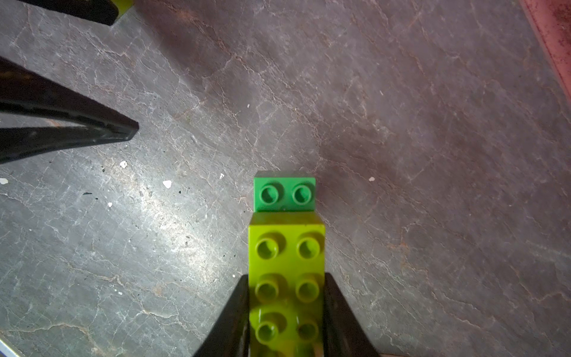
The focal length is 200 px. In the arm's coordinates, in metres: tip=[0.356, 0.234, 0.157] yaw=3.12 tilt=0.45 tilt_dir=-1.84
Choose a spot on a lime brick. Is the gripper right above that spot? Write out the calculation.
Lime brick: pixel (286, 236)
Going straight down, the gripper lands at: (283, 288)
Offset right in the picture ~ -0.002 m
Offset up in the picture ~ 0.028 m
Picture right, in the arm's axes = (cos(yaw), sin(yaw)) = (cos(3.12), sin(3.12)) = (-1.000, 0.022)
Picture up, in the arm's axes = (-sin(yaw), cos(yaw)) = (-0.022, -1.000)
Move = offset right * picture right + offset up * picture up = -0.002 * (-1.000, 0.022) + 0.028 * (-0.022, -1.000) = (0.001, -0.028) m
Target = tip + move = (0.356, 0.234) + (0.001, -0.028) = (0.357, 0.206) m
Length of the move = sqrt(0.001**2 + (-0.028)**2) = 0.028 m
Lined up (within 0.02 m)? 0.028 >= 0.02, so no
